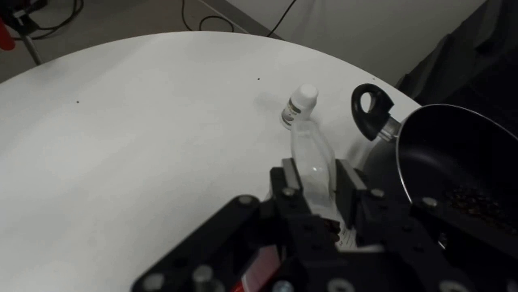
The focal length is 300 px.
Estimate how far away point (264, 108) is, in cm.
46.5
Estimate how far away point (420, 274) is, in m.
0.076
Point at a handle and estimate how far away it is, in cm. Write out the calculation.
Position in the image: (376, 124)
Endpoints: (365, 83), (381, 137)
Apparent span = sqrt((381 - 365)^2 + (137 - 83)^2) = 56 px
Actual span: about 7.1 cm
Distance = focal length * actual span / apparent span = 300 * 7.1 / 56 = 38.0 cm
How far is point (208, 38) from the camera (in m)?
0.512
